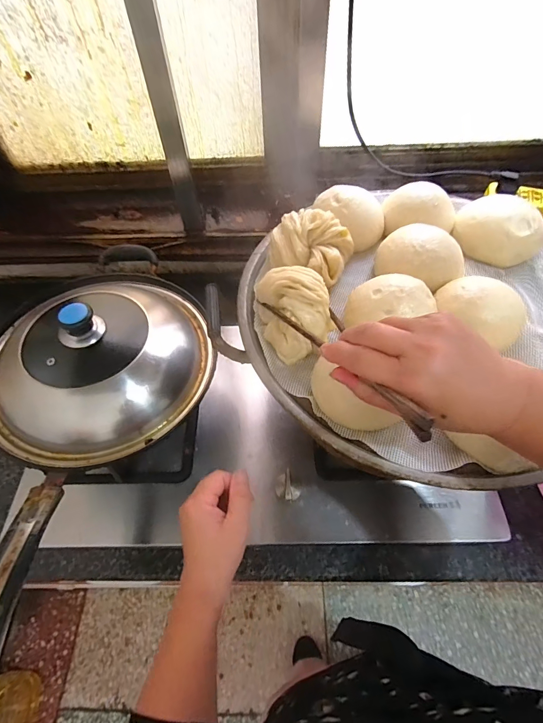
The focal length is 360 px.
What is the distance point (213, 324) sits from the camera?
362 mm

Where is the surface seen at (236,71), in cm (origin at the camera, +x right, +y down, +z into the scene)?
(-5.6, -45.5, 58.6)

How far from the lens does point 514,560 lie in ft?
1.594

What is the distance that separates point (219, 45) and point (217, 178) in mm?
197

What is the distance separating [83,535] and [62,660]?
647 mm

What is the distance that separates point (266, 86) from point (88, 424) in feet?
1.933

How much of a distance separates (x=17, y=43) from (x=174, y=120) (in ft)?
0.869

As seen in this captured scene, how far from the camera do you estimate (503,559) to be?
48.9cm

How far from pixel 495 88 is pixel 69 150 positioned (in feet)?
2.773

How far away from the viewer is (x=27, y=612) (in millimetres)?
1091

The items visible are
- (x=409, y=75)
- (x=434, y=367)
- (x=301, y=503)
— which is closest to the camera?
(x=434, y=367)

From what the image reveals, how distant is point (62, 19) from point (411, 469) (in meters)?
0.753

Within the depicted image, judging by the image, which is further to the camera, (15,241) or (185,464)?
(15,241)

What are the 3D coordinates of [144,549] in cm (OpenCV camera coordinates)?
(-17.7, 26.3, 50.0)

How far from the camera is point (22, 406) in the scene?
0.464m

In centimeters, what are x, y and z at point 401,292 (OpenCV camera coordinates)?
(12.3, -6.5, 34.6)

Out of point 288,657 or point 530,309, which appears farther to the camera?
point 288,657

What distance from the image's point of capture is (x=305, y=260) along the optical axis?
416mm

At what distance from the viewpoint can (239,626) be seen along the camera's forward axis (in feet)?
3.501

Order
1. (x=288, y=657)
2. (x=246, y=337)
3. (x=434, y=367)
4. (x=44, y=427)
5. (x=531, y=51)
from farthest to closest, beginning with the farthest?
(x=288, y=657), (x=531, y=51), (x=44, y=427), (x=246, y=337), (x=434, y=367)

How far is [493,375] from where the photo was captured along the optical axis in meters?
0.217

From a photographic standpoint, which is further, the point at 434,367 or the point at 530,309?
the point at 530,309

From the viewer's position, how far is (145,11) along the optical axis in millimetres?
448
